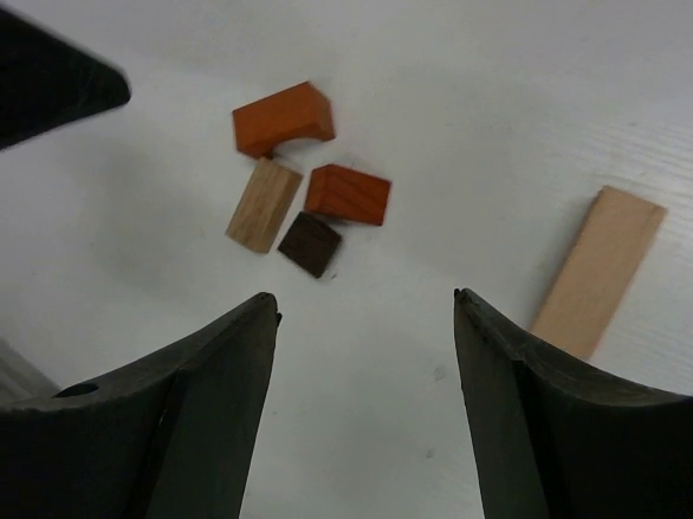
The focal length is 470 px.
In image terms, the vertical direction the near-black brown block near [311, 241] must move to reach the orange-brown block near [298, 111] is up.
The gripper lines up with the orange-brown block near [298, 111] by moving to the left.
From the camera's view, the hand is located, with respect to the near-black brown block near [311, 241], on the right.
